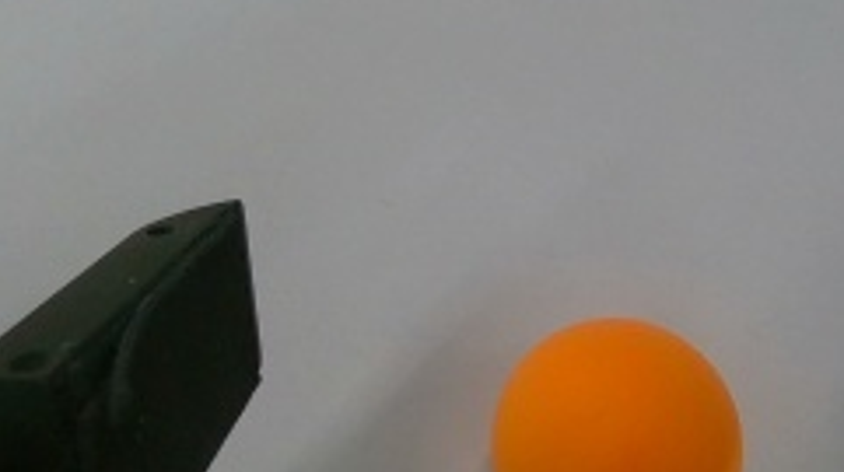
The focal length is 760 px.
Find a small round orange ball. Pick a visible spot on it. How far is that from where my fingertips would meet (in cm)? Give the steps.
Where the fingertips would meet: pixel (580, 271), depth ≈ 11.2 cm
Small round orange ball: pixel (618, 445), depth ≈ 10.9 cm
Ahead = object depth − fingertip depth = 10.9 − 11.2 = -0.3 cm
Right of the fingertips ≈ 0.5 cm
Down from the fingertips ≈ 2.5 cm
Straight-line distance = √(ahead² + right² + down²) = √((-0.3)² + 0.5² + 2.5²) = 2.6 cm
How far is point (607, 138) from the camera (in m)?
0.177
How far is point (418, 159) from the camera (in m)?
0.168
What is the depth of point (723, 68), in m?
0.192
